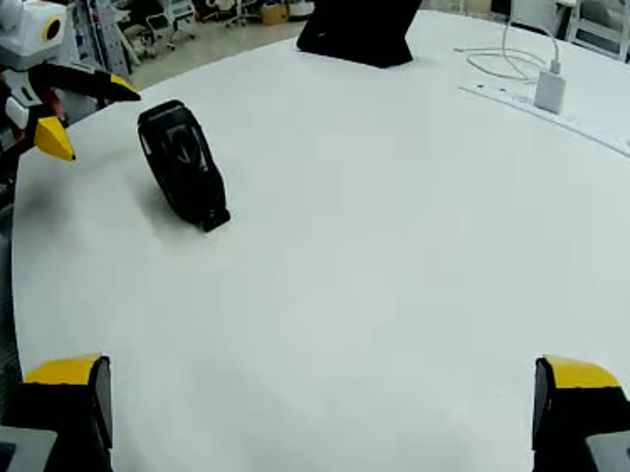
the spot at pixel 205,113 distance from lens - 44.4cm
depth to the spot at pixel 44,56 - 26.4cm
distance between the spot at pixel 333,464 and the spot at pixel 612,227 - 28.0cm
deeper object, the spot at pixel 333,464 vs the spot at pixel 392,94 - the spot at pixel 392,94
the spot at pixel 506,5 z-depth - 418.9cm
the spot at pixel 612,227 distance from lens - 22.8cm
